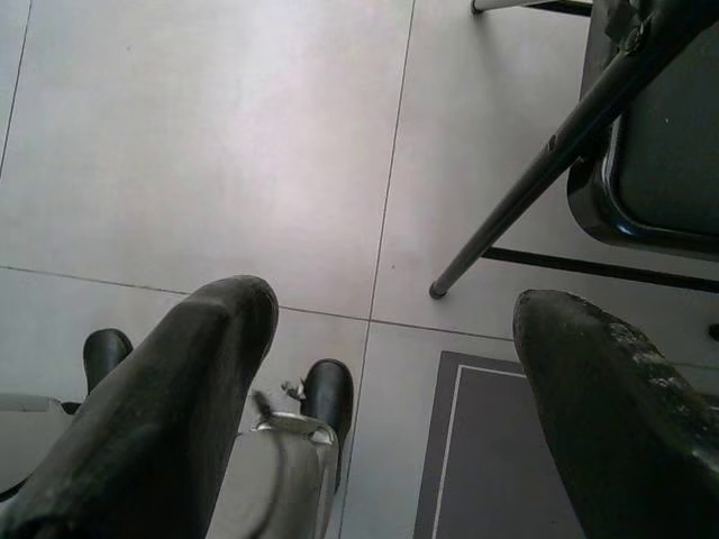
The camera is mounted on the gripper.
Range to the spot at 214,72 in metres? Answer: About 0.667 m.
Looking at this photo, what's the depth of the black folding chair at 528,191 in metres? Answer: Depth: 0.321 m.
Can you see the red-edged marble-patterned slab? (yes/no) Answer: No
